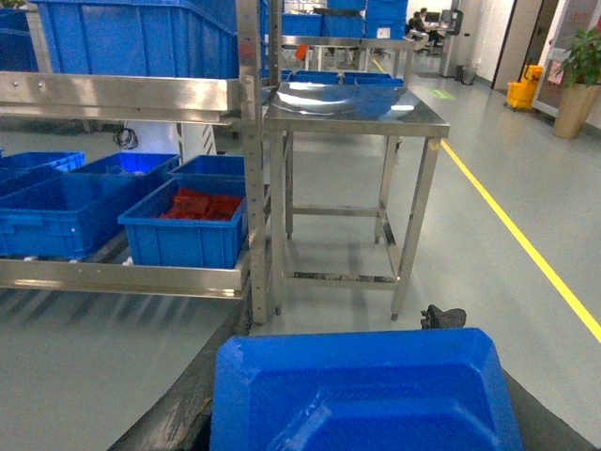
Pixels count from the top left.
In the real scene, the surface at x=349, y=111 and the surface at x=190, y=370 are separated by 122.6cm, point to point.
The estimated distance from the surface at x=232, y=271 to the surface at x=159, y=254 is 23.4cm.
The surface at x=349, y=111 is farther from the camera than the surface at x=190, y=370 by 114.0cm.
The surface at x=219, y=250 appears at a camera distance of 116.2cm.
